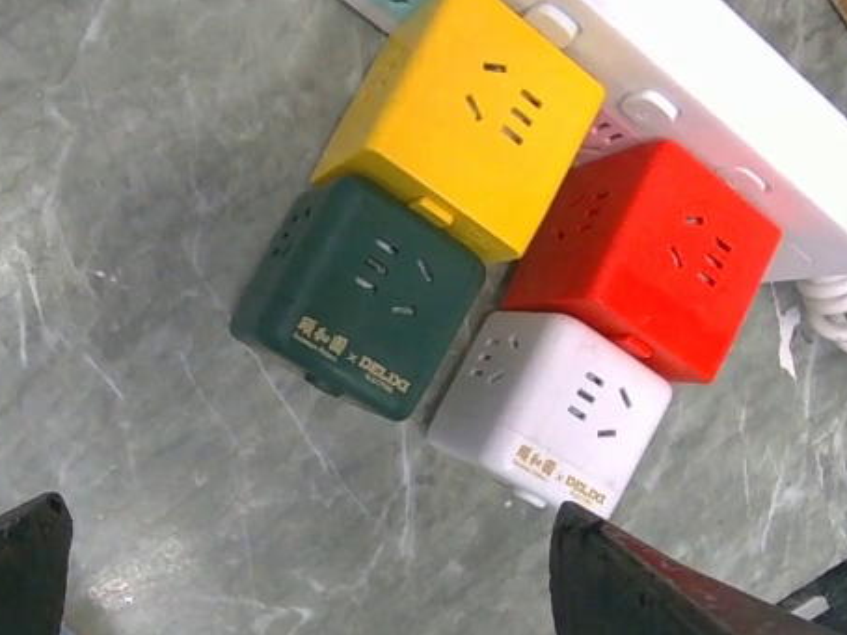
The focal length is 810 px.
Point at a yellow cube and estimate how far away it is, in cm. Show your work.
Position in the image: (473, 108)
Edges: (418, 213), (520, 17)
Size in the image = sqrt((520 - 418)**2 + (213 - 17)**2) = 221 px
Actual size ~ 6.3 cm
Distance from the camera = focal length * actual size / size in the image = 810 * 6.3 / 221 = 23.1 cm
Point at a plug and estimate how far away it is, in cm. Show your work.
Position in the image: (555, 405)
Edges: (463, 364), (641, 457)
Size in the image = sqrt((641 - 463)**2 + (457 - 364)**2) = 201 px
Actual size ~ 7.0 cm
Distance from the camera = focal length * actual size / size in the image = 810 * 7.0 / 201 = 28.2 cm
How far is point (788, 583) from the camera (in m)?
0.386
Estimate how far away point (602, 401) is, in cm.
26.7
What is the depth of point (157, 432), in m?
0.286
